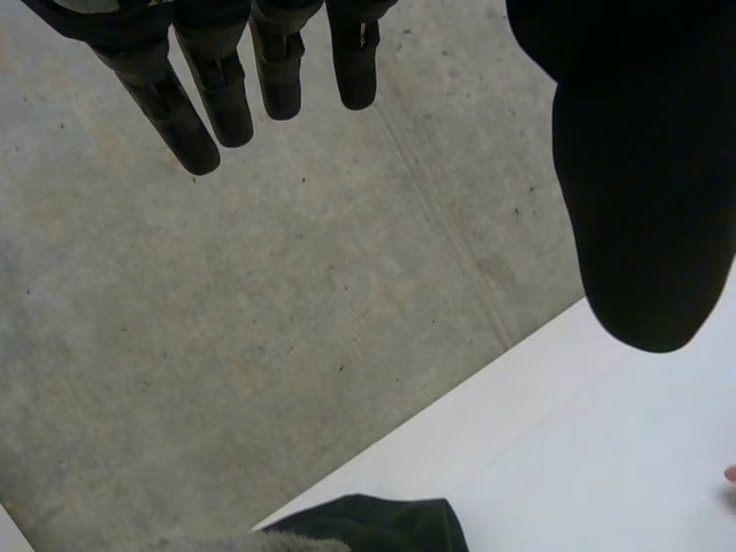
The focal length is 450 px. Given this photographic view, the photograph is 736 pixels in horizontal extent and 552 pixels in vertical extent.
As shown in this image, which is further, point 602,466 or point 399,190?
point 399,190

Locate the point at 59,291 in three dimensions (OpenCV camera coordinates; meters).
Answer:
(-0.317, 0.012, 0.457)

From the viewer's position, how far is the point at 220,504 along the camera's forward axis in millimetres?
489

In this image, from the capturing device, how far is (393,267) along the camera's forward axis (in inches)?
21.59

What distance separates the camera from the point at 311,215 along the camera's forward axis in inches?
20.64

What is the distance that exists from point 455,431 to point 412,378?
0.079m

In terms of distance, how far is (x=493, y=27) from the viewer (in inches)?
23.34

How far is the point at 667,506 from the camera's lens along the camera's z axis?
1.332 feet

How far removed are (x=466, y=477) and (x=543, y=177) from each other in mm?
394

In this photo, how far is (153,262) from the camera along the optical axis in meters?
0.480

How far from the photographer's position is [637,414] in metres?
0.477

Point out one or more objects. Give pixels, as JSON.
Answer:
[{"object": "dark garment", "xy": [380, 523]}]

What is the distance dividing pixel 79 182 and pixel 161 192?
0.079 meters

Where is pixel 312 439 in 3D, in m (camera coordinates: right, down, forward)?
(-0.065, 0.184, 0.517)

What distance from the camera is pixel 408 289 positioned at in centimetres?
55.2

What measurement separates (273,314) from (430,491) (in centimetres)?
25.8
